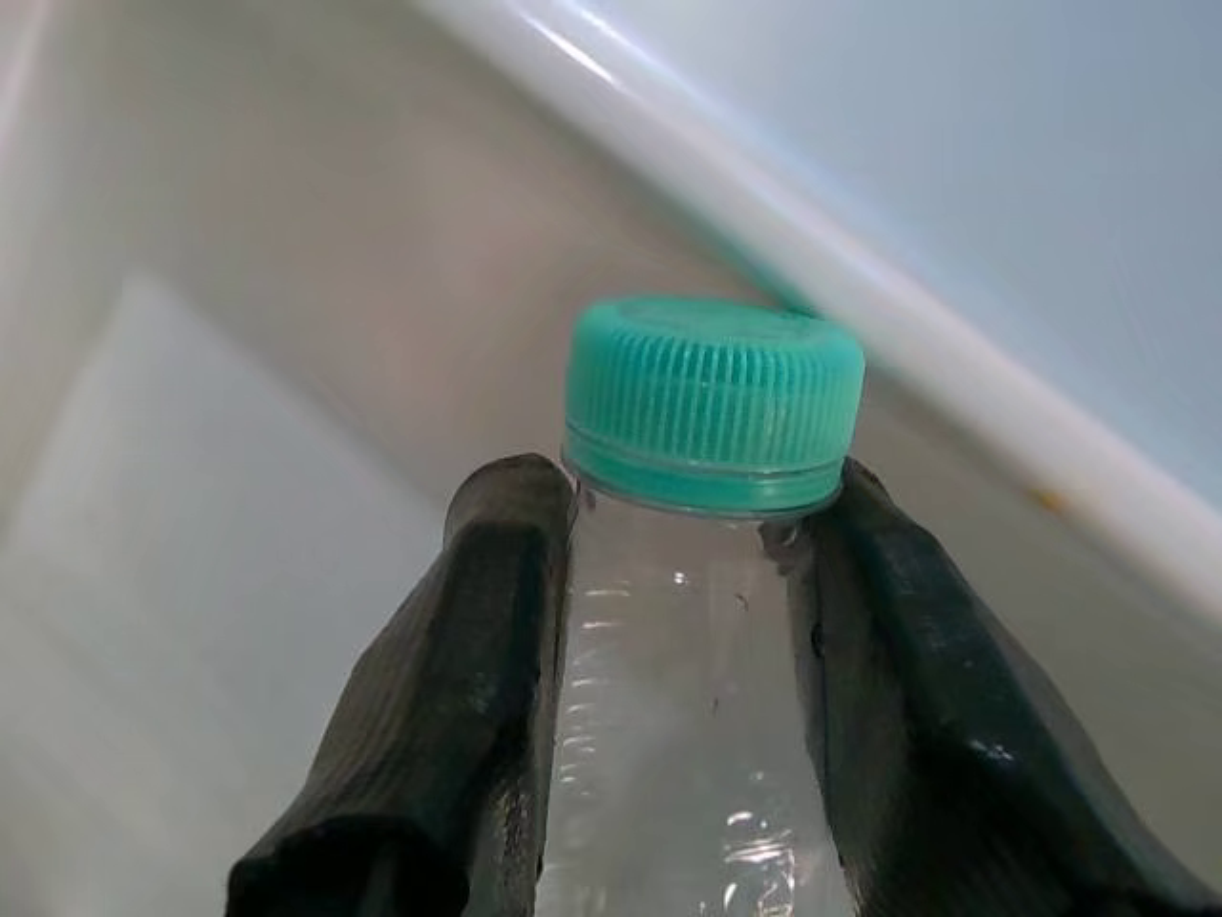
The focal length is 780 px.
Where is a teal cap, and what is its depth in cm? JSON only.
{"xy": [711, 405], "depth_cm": 7.3}
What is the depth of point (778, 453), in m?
0.075
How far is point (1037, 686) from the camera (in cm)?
6.2
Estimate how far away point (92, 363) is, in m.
0.172
